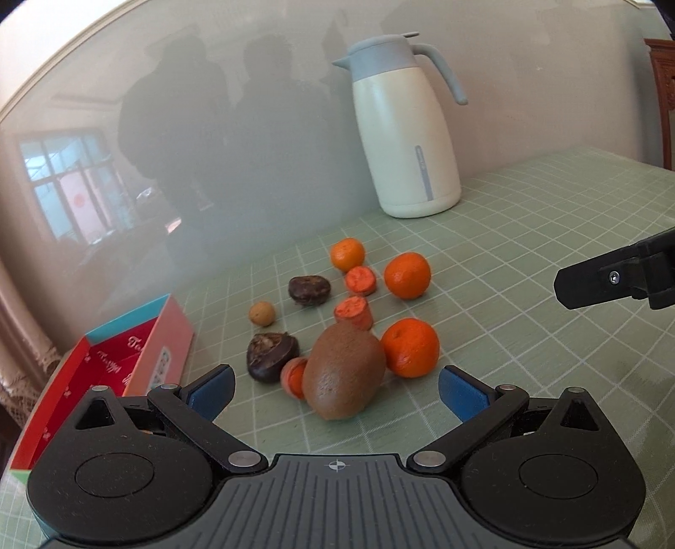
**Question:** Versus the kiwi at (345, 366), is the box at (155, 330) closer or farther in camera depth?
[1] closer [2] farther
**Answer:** 2

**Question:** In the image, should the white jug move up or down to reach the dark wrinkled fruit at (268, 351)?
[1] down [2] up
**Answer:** 1

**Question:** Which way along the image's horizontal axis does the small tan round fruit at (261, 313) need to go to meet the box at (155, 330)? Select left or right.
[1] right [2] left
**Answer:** 2

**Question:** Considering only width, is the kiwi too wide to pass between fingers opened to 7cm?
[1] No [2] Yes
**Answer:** 1

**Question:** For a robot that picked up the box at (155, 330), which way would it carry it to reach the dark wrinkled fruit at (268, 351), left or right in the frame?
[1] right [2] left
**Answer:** 1

